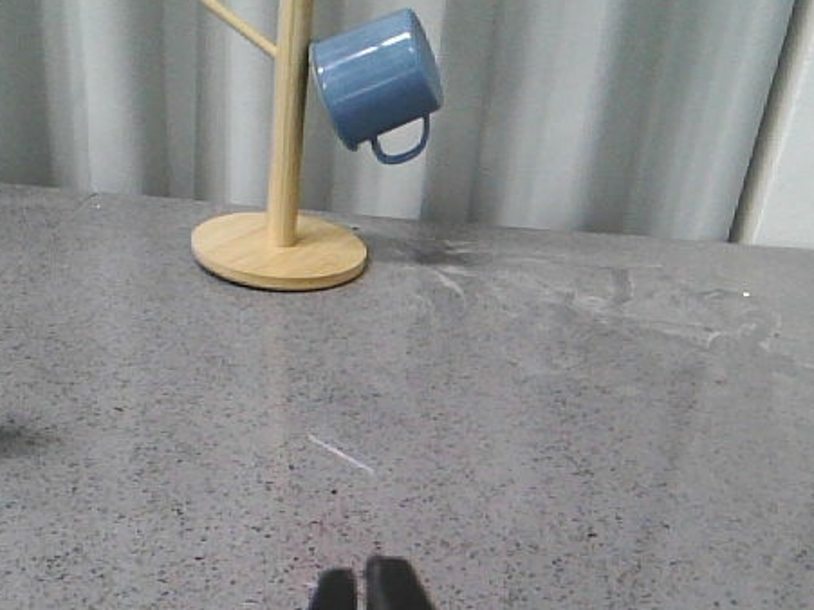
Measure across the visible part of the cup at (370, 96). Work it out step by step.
True size: about 7.4 cm
Opposite edges: (329, 112), (438, 72)
Apparent size = sqrt((438 - 329)^2 + (112 - 72)^2) = 116 px
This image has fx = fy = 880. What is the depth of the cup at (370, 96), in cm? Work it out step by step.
Depth = focal length * true size / apparent size = 880 * 7.4 / 116 = 56.1 cm
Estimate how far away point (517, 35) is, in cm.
70.5
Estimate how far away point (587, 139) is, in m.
0.732
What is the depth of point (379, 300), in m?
0.582
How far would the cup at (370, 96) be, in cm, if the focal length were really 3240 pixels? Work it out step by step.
Depth = focal length * true size / apparent size = 3240 * 7.4 / 116 = 206.7 cm
